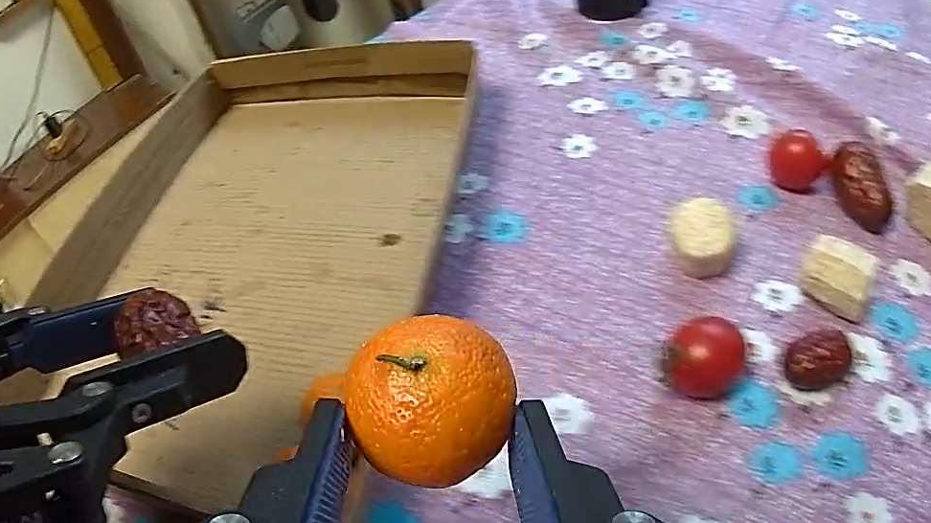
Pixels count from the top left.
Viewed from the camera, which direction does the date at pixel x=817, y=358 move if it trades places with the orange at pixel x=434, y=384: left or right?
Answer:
Left.
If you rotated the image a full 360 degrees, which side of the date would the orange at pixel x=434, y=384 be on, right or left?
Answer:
Left.
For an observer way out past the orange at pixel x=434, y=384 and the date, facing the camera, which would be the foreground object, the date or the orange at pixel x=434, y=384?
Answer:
The date.
